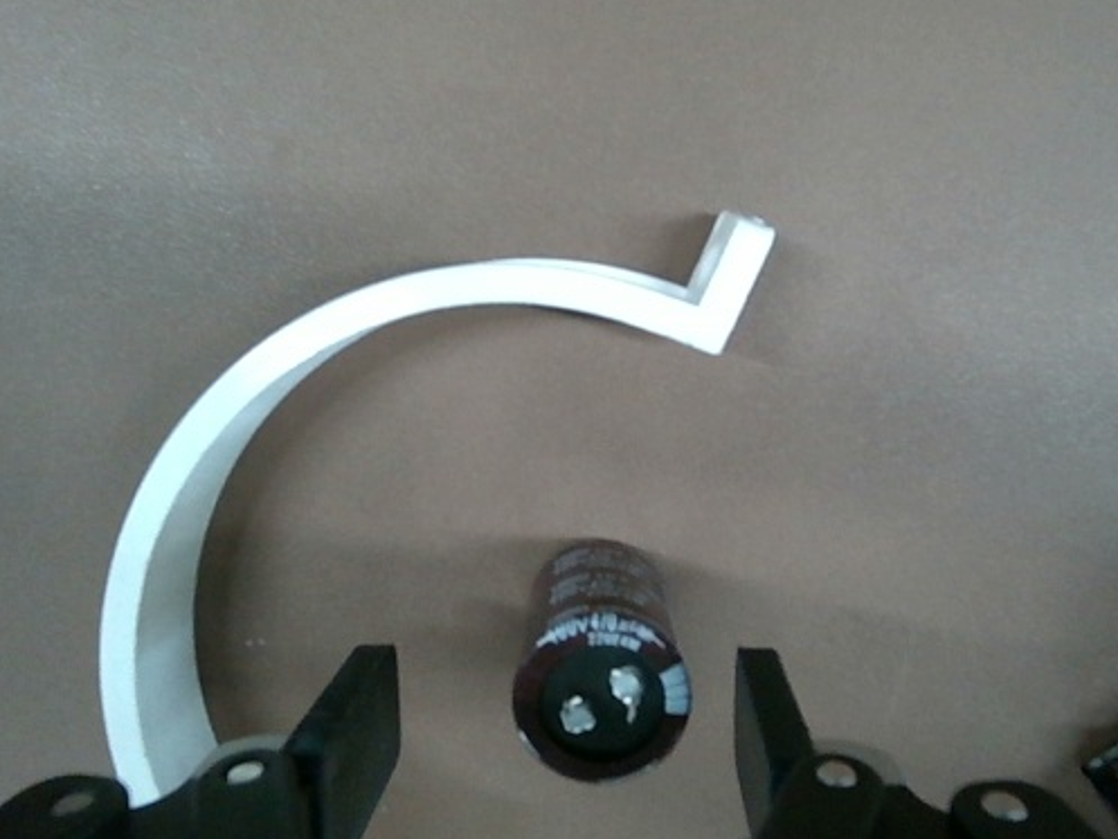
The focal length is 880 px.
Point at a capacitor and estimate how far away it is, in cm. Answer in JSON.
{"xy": [599, 689], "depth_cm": 14.1}
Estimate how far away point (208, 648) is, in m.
0.184
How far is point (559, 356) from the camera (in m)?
0.180
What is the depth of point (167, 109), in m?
0.172
